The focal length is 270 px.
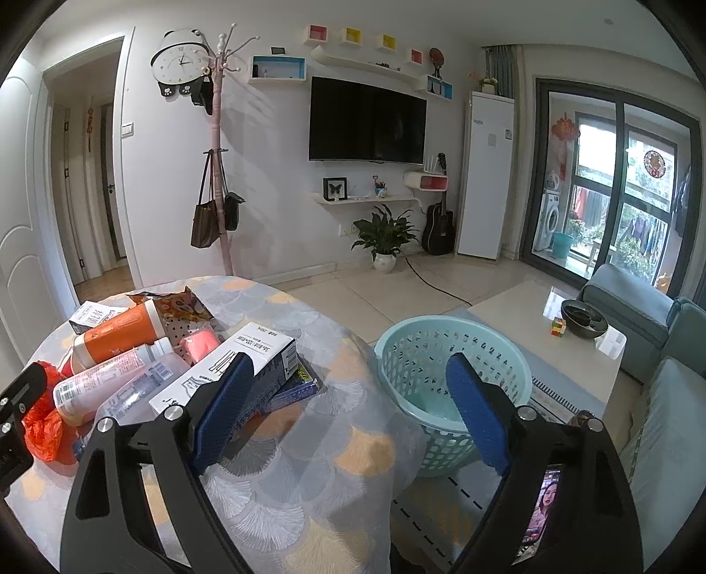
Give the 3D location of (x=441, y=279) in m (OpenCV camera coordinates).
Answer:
(0.734, -0.060, 2.164)

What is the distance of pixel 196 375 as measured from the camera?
18.2cm

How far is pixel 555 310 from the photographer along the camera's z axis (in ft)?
3.341

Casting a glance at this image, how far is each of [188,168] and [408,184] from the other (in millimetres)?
1760

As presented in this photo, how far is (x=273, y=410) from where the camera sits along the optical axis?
0.741 ft

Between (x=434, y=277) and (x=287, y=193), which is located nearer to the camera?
(x=287, y=193)

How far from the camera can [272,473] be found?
0.172 meters

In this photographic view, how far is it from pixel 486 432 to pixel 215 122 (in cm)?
164.9

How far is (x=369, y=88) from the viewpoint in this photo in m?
1.640

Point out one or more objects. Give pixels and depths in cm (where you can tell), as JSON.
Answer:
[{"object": "low coffee table", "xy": [569, 348], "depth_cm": 77.1}, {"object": "grey sofa", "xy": [662, 397]}, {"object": "light blue basket", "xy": [421, 373], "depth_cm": 54.7}, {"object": "coat stand", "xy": [216, 176], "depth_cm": 128.9}, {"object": "long white carton", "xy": [254, 343], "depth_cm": 22.2}]

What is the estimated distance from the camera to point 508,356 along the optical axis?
42.7 cm

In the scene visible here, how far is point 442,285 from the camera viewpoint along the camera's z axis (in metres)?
2.078

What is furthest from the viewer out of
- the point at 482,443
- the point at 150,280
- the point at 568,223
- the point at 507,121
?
the point at 568,223

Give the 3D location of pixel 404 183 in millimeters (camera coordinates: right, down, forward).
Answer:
(459, -909, 2256)

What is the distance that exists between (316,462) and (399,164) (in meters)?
2.329

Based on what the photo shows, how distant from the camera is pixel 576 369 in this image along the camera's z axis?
26.35 inches

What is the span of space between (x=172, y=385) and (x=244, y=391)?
0.124 metres

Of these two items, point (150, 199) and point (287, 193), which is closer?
point (150, 199)
